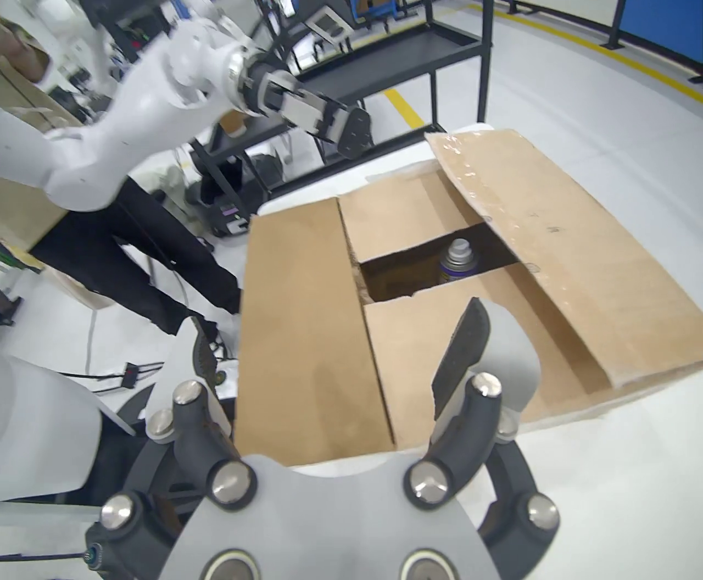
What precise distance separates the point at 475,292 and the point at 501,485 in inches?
6.12

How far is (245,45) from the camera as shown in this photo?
30.3 centimetres

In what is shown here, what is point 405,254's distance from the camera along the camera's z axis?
28.1cm

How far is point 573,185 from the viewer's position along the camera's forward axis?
0.234 m

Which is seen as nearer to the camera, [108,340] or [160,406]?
[160,406]

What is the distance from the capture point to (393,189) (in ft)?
1.030

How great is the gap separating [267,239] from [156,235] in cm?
76.7

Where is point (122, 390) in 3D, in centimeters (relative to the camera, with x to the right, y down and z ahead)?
(-106.3, 45.3, 123.8)

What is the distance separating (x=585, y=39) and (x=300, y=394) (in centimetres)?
331.6

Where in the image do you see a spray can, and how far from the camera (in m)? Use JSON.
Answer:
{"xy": [458, 257], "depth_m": 0.282}

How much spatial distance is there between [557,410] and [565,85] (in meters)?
2.389

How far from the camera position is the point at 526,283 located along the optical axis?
7.83 inches

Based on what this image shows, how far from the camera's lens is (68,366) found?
1.415m

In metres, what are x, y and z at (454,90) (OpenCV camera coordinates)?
(0.823, -1.523, 1.841)

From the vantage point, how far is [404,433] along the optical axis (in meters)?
0.171

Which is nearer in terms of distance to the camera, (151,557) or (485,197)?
(151,557)

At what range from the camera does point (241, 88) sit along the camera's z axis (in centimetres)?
30.3

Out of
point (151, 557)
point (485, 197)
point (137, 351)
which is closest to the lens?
point (151, 557)
